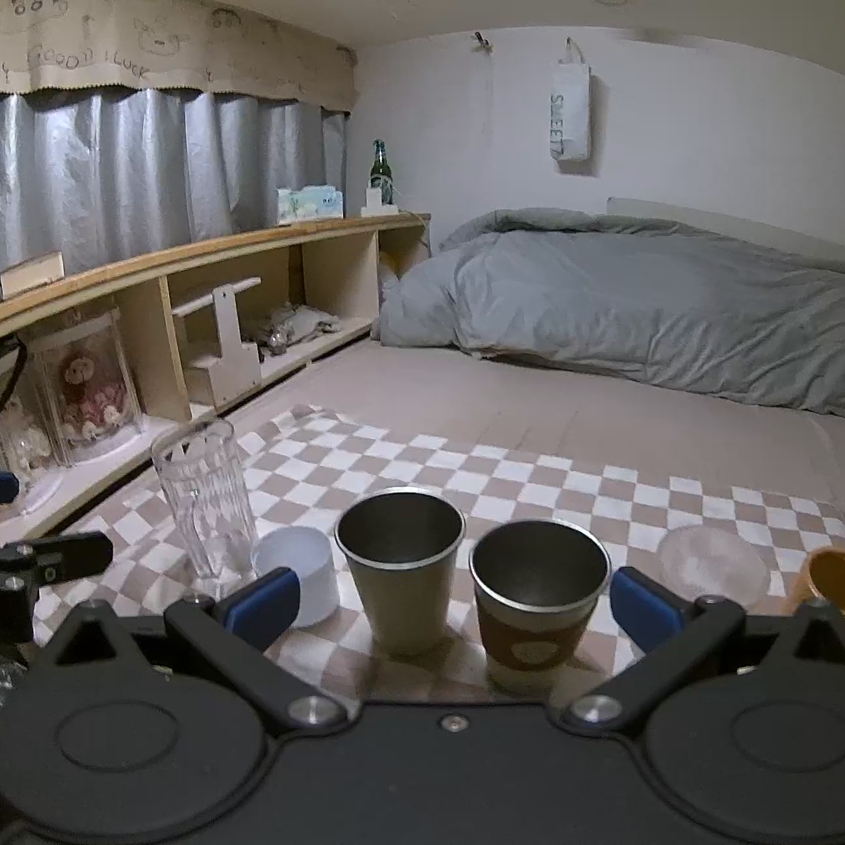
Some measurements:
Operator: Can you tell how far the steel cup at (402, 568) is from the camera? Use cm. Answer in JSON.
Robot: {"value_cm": 27.7}
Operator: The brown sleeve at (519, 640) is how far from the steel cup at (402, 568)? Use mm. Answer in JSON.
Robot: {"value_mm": 81}
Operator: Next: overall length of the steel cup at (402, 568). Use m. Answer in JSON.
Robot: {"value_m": 0.118}
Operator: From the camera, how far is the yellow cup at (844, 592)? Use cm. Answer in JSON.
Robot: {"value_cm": 23.4}
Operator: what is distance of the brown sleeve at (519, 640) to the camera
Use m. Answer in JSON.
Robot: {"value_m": 0.264}
